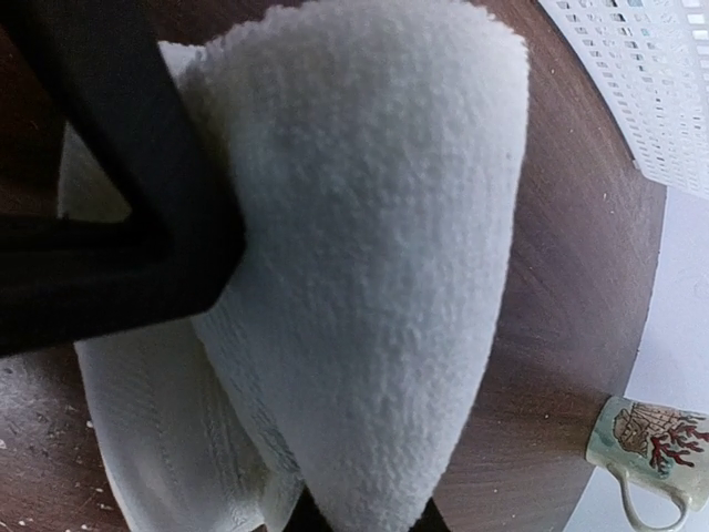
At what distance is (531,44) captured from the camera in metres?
0.16

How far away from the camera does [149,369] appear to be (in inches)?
2.99

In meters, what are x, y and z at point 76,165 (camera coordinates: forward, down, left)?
(0.064, -0.021, 0.062)

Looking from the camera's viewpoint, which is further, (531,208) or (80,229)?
(531,208)

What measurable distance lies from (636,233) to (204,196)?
383 mm

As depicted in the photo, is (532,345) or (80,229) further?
(532,345)

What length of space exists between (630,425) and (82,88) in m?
0.40

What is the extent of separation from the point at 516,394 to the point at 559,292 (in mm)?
65

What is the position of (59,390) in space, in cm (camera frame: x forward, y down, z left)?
(6.8, 3.1, 7.4)

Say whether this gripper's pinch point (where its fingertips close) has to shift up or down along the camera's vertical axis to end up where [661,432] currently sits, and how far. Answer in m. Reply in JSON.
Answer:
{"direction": "down", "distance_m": 0.097}

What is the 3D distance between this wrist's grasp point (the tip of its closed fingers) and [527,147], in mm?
154

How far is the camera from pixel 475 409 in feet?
0.53

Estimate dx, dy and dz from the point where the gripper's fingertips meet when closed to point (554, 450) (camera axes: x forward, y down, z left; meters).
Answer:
(0.147, 0.089, -0.148)

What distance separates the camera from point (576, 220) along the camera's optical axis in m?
0.20

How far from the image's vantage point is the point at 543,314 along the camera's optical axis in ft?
0.62

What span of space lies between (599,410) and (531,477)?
13.5 cm

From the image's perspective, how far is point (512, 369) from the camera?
0.18 meters

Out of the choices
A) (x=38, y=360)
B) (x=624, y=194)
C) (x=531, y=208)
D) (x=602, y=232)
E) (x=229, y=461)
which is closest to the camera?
(x=38, y=360)

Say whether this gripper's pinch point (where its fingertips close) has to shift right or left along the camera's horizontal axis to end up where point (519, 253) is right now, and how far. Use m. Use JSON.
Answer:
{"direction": "right", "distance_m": 0.073}

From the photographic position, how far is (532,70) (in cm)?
16.4

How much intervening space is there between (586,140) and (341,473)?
24.5 centimetres

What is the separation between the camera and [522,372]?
184 mm

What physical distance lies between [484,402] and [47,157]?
190 millimetres

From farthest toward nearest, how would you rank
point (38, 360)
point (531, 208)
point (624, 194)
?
point (624, 194), point (531, 208), point (38, 360)

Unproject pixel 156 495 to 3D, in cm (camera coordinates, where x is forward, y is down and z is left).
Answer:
(8.1, 6.5, 5.7)

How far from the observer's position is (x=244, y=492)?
0.301ft
